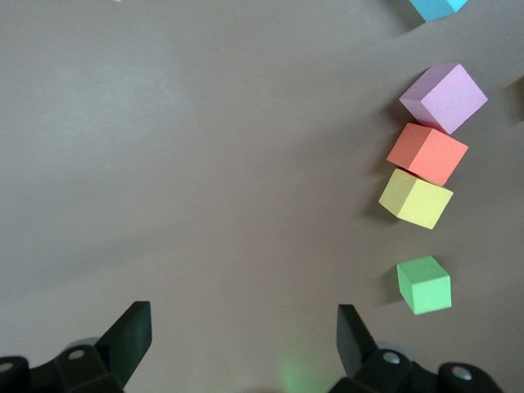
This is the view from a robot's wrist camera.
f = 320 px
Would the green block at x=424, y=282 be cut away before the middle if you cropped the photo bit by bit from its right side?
yes

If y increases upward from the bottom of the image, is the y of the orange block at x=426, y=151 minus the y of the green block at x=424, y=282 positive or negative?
positive

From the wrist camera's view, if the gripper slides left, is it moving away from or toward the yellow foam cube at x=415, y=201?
away from

